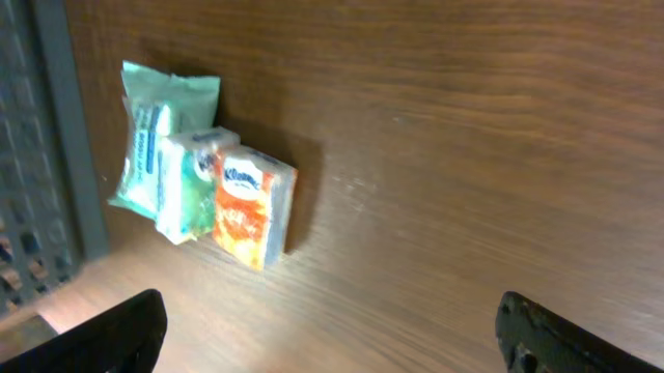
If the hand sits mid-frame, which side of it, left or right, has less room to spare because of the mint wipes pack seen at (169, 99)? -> left
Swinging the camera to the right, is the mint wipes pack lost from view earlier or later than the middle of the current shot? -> earlier
